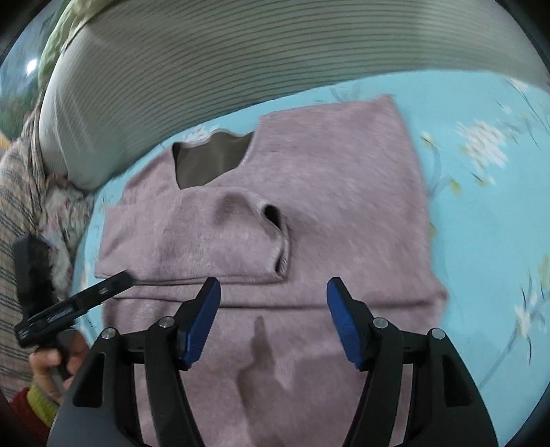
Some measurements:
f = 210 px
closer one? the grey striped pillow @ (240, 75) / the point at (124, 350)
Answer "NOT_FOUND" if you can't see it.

the point at (124, 350)

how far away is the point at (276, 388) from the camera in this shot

13.8 cm

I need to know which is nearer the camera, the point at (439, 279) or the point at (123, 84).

the point at (439, 279)

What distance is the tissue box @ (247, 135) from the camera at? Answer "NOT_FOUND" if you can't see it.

NOT_FOUND

